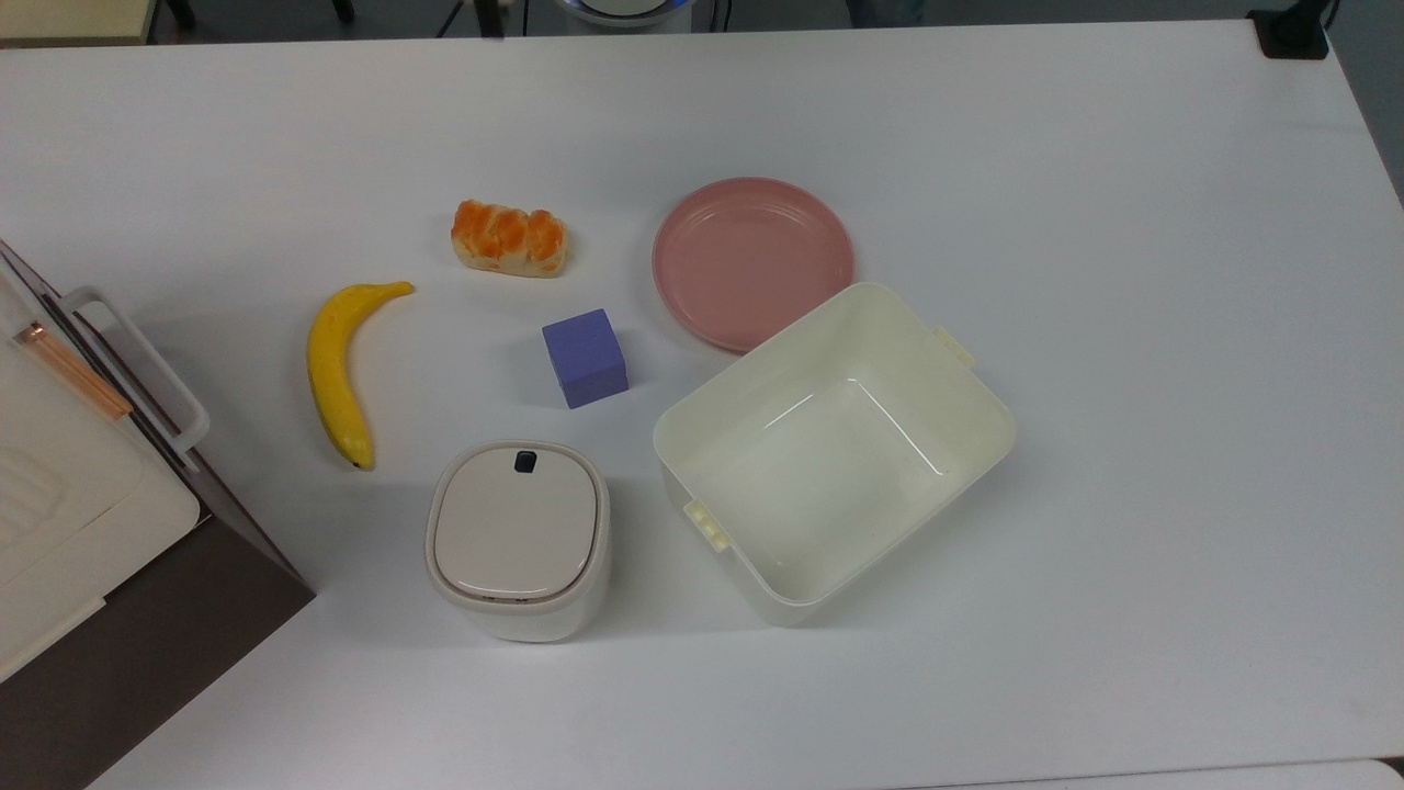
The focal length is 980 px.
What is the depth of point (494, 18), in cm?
62.2
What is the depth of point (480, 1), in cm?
61.3
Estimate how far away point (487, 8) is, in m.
0.619
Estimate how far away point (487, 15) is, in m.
0.625
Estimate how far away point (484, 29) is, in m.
0.629
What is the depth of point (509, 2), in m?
0.623
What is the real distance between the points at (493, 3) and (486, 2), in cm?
0.4
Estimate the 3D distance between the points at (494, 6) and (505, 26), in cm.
1.9
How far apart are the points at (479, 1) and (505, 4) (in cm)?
1.6
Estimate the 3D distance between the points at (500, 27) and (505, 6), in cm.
1.7
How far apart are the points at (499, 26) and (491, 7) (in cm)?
1.7
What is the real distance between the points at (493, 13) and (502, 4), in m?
0.008
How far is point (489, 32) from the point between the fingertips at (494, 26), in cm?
0.8
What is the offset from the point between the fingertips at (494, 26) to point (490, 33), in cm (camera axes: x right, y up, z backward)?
-0.1, -0.6, 0.5
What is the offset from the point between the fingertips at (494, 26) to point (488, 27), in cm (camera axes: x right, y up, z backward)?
-0.1, -0.4, 1.0
